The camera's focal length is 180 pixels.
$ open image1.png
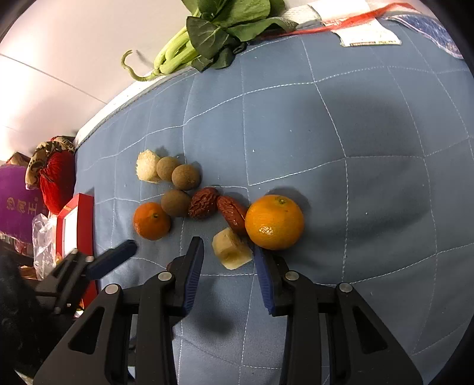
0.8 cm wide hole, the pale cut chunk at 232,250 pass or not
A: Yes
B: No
B
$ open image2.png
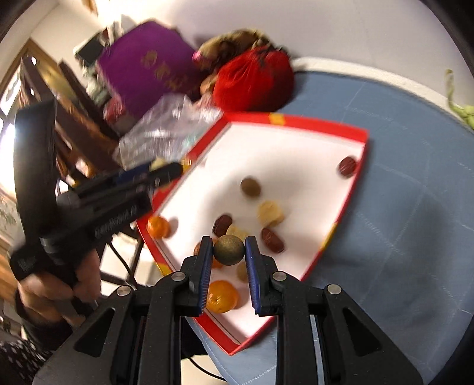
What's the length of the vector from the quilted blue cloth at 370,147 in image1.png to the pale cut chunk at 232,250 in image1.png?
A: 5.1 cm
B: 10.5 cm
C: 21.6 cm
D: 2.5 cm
B
